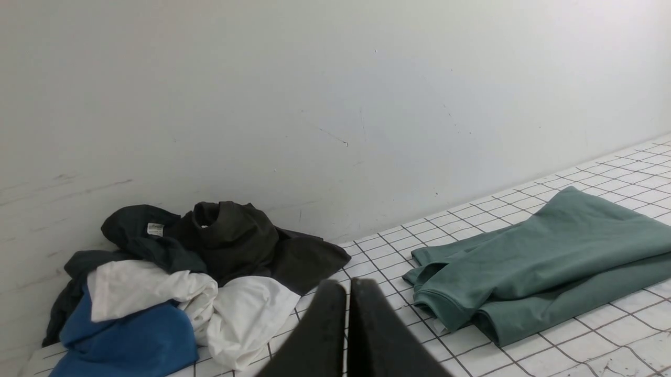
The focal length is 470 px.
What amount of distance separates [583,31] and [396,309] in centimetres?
67.7

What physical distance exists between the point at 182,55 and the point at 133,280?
0.338 m

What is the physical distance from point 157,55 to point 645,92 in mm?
970

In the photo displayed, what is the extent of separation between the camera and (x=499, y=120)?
913 mm

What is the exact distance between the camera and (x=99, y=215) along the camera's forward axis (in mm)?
749

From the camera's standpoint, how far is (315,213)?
848 millimetres

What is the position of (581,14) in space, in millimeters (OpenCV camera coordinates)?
(461, -341, 901)

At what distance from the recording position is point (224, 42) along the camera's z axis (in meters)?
0.727

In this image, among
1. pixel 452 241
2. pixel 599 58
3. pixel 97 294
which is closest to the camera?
pixel 97 294

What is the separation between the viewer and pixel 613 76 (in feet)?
3.177

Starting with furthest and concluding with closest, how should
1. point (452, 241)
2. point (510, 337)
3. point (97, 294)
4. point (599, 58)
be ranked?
point (599, 58) → point (452, 241) → point (97, 294) → point (510, 337)

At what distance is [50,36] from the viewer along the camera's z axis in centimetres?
66.1

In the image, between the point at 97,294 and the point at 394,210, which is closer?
the point at 97,294

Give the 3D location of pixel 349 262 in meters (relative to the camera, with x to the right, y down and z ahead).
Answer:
(0.020, 0.112, 0.774)

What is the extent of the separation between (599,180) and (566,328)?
503 millimetres

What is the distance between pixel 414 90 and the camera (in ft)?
2.754

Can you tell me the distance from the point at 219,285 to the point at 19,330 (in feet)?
1.179

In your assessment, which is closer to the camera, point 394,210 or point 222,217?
point 222,217

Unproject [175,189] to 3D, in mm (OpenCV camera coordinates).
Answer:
(-263, -7, 769)

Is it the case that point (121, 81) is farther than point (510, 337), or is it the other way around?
point (121, 81)

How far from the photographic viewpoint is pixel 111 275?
67.9 centimetres

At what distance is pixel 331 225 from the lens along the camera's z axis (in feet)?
2.832

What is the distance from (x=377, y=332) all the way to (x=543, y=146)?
0.978 m
